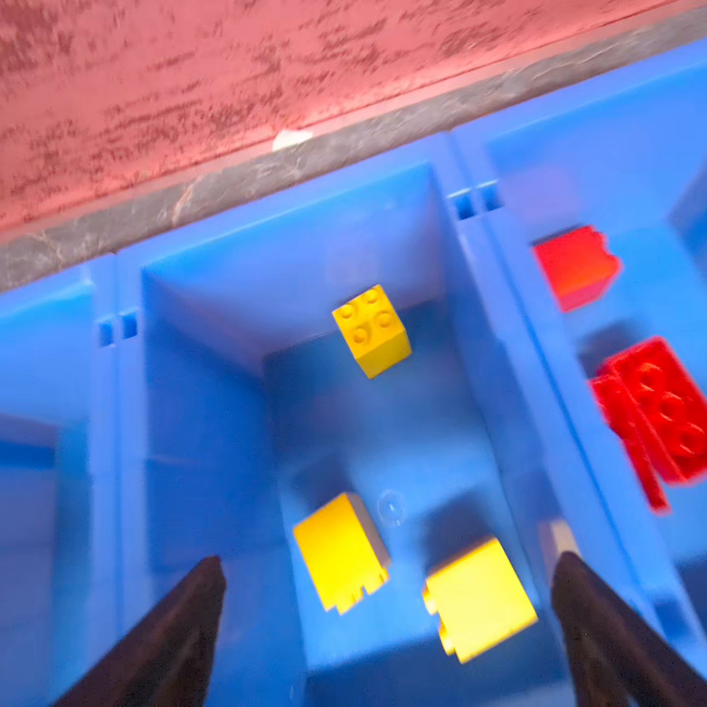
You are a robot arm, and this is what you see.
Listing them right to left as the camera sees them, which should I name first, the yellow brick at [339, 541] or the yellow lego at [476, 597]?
the yellow lego
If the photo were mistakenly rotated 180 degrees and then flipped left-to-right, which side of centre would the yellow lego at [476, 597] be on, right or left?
right
